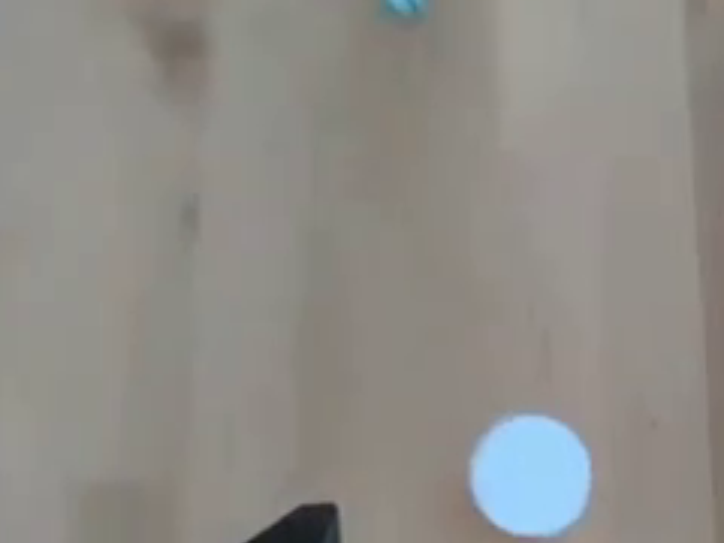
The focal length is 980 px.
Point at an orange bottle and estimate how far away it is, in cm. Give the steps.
Pixel: (529, 475)
Opposite edges: (530, 414), (530, 535)
Span in pixels = 535 - 414 = 121 px
Physical span ≈ 4.6 cm
Distance = focal length · physical span / span in pixels = 980 · 4.6 / 121 = 37.3 cm
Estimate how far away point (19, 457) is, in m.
0.420
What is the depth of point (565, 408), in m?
0.440
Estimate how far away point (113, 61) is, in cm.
47.1
